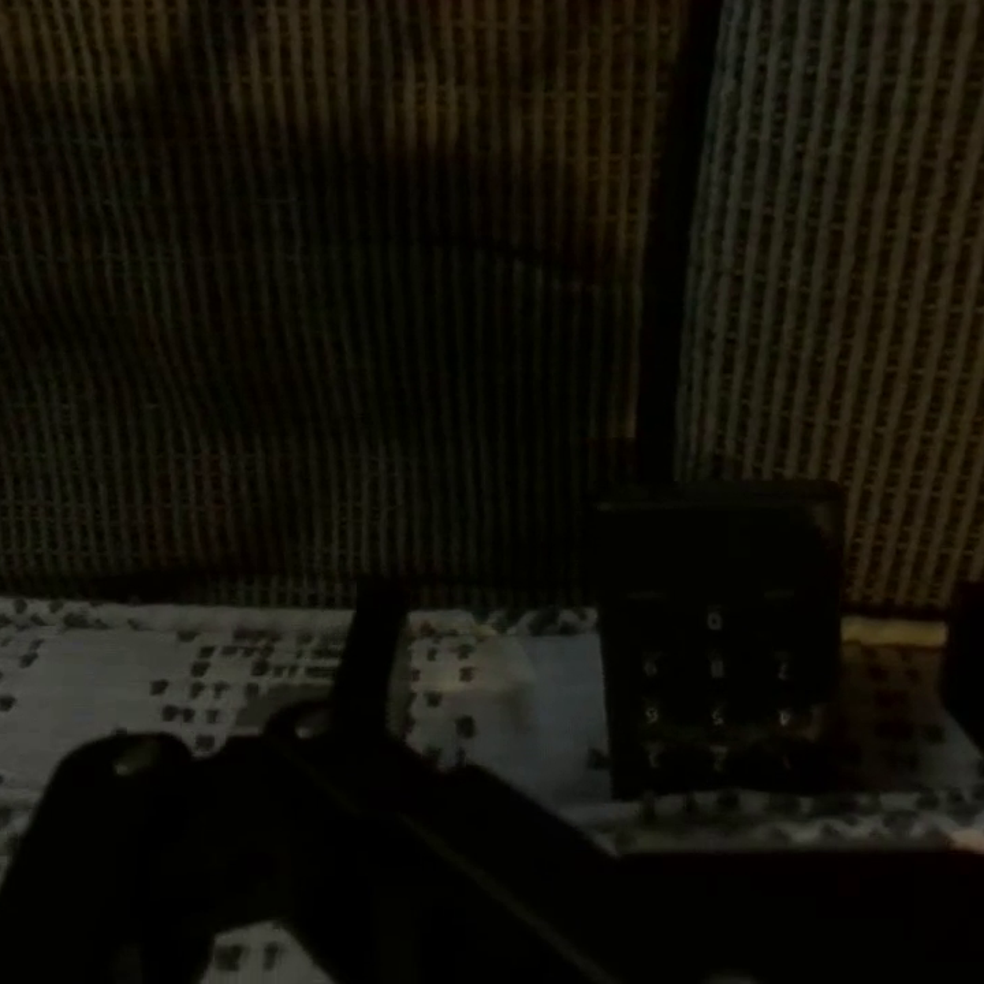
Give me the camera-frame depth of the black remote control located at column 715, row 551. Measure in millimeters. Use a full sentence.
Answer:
In camera coordinates, the black remote control located at column 715, row 551 has a depth of 194 millimeters.
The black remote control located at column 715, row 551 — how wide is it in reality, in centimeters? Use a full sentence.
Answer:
The black remote control located at column 715, row 551 is approximately 4.6 centimeters in width.
